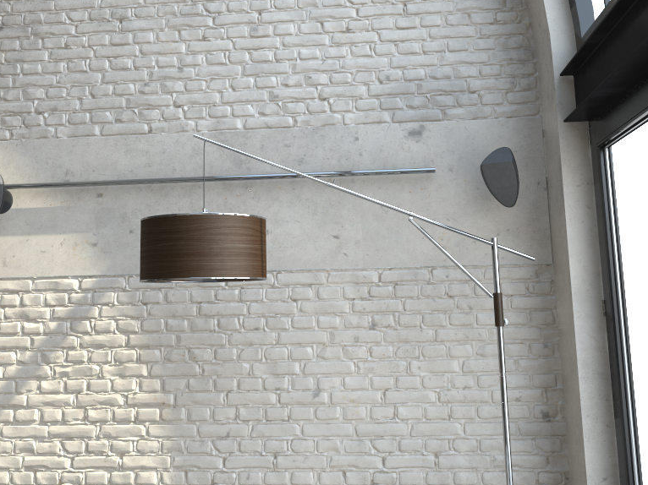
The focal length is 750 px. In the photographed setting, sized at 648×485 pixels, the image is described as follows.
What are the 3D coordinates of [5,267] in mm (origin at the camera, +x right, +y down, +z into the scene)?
(-1772, 138, 4159)

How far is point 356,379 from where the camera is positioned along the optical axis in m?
3.97

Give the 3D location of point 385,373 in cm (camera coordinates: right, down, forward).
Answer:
(32, 67, 396)

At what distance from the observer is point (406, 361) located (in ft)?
13.0

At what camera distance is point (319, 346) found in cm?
399

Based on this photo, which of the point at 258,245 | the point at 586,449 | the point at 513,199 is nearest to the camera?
the point at 258,245

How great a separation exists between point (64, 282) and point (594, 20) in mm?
3074

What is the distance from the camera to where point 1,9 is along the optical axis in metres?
4.28

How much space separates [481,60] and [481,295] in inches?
49.8

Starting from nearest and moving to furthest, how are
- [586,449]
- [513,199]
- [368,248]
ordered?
1. [586,449]
2. [513,199]
3. [368,248]

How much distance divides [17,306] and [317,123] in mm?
1939

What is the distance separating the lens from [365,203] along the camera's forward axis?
402 centimetres

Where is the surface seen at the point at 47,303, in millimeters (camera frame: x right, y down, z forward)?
(-1515, 334, 4124)

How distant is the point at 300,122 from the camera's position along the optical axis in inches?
161

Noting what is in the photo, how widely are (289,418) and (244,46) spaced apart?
6.70ft

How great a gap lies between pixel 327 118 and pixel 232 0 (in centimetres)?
90

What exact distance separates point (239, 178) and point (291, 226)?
0.38m

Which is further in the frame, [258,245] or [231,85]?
[231,85]

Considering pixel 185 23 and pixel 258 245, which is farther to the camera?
pixel 185 23

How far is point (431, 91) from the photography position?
159 inches

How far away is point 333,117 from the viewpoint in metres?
4.07

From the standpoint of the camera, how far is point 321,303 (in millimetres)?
4007
